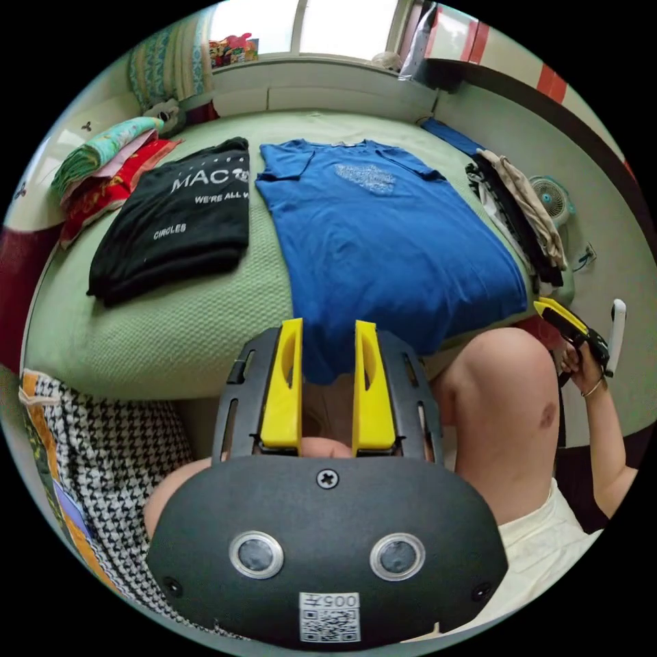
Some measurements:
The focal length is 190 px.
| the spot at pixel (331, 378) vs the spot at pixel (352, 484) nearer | the spot at pixel (352, 484) |
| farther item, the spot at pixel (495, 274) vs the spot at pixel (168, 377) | the spot at pixel (495, 274) |
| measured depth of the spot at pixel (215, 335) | 22.8 cm |
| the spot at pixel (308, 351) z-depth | 25.7 cm |
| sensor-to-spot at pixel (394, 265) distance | 27.4 cm |
